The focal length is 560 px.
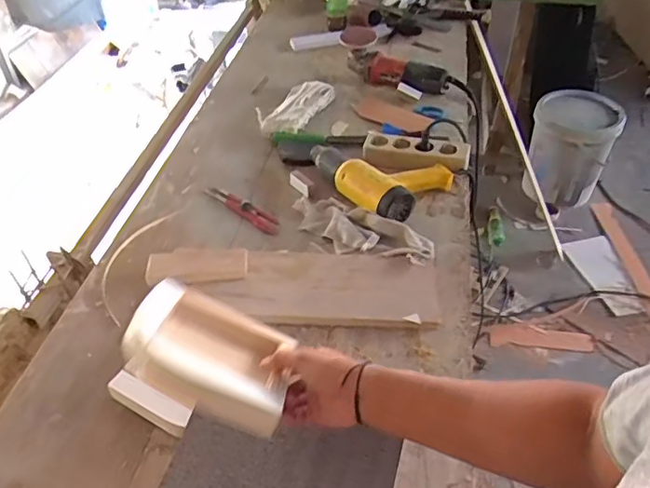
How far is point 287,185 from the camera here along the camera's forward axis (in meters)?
1.082

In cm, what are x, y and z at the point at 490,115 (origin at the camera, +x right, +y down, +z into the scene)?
(67.0, -51.9, 228.6)

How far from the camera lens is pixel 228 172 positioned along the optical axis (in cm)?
111.5

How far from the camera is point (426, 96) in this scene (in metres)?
1.272

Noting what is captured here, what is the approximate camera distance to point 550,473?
0.470 m

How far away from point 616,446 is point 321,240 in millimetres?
636

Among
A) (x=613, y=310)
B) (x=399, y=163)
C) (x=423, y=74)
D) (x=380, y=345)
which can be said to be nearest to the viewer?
(x=380, y=345)

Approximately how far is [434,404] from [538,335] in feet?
4.845

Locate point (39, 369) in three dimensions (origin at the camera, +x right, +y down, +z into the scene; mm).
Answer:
(-390, 171, 770)

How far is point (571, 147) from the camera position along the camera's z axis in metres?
2.167

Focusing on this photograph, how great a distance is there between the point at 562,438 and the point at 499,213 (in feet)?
6.308

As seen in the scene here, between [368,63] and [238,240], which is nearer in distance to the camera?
[238,240]

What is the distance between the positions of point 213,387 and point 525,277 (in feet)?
5.613

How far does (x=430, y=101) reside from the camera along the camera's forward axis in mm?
1258

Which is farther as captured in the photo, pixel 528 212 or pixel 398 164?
pixel 528 212

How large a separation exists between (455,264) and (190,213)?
0.469 metres

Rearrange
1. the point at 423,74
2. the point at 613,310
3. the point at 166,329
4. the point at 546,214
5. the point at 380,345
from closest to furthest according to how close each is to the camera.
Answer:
the point at 166,329, the point at 380,345, the point at 423,74, the point at 613,310, the point at 546,214

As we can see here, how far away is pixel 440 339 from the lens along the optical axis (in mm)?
808

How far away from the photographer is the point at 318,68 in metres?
1.431

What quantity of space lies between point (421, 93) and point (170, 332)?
2.870ft

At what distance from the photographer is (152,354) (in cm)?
54.5

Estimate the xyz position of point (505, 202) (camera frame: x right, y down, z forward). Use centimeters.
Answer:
(74.5, -17.1, 233.1)

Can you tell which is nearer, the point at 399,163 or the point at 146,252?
the point at 146,252
